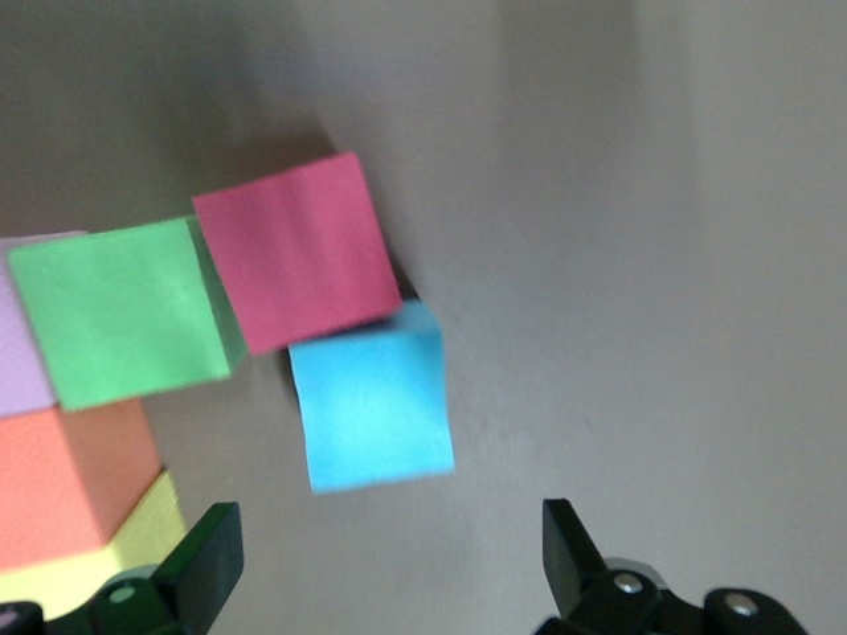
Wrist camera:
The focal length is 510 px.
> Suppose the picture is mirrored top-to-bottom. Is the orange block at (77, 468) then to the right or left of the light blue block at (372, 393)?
left
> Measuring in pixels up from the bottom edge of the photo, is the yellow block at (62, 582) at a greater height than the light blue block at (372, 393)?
no
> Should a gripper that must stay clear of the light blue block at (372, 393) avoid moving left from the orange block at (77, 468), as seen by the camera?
no
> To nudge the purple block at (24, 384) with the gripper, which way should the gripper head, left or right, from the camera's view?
left
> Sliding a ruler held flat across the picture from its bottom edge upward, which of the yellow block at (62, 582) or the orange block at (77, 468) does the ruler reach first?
the yellow block
